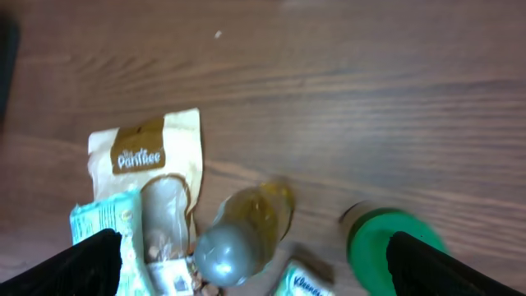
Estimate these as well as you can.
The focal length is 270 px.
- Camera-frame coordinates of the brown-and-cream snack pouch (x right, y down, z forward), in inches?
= (-5.3, 0.4, 12.2)
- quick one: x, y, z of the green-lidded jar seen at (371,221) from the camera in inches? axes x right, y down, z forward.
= (3.2, 2.1, 7.6)
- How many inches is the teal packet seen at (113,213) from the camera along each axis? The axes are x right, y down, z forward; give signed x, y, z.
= (-5.8, 2.6, 10.5)
